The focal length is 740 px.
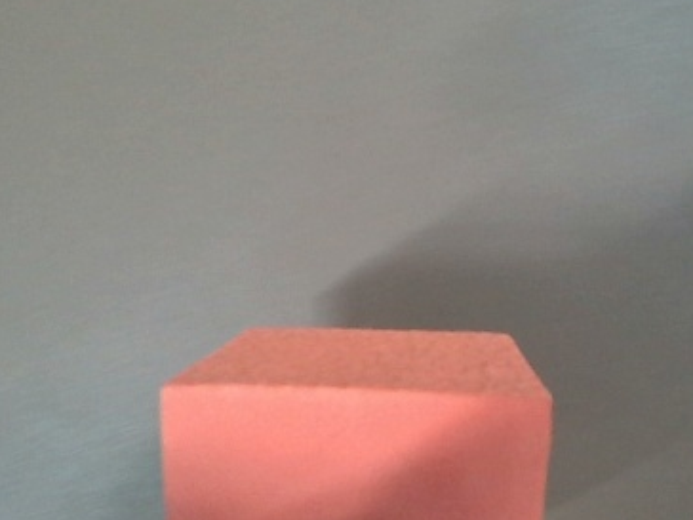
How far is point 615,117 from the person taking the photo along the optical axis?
0.617ft

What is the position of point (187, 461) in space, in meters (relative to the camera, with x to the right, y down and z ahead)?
(-0.024, 0.031, 0.113)

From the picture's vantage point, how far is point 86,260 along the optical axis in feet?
0.685

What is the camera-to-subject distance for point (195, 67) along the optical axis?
203 millimetres

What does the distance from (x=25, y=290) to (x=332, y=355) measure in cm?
11.4

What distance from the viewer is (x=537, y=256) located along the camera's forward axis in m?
0.192

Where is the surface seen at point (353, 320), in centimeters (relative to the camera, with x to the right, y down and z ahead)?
(0.2, 1.6, 19.9)

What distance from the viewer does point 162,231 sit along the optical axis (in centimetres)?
20.6

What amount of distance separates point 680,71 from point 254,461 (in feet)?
0.485

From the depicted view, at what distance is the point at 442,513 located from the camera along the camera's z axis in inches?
4.30

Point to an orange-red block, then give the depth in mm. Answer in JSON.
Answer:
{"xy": [356, 479], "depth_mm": 110}

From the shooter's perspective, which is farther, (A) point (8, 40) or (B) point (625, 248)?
(A) point (8, 40)

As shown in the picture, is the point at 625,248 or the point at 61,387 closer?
the point at 625,248

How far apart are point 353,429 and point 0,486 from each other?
14.9 centimetres

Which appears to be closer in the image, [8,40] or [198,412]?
[198,412]

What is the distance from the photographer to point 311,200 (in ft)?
0.656

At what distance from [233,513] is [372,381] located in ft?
0.095

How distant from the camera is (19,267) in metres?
0.212
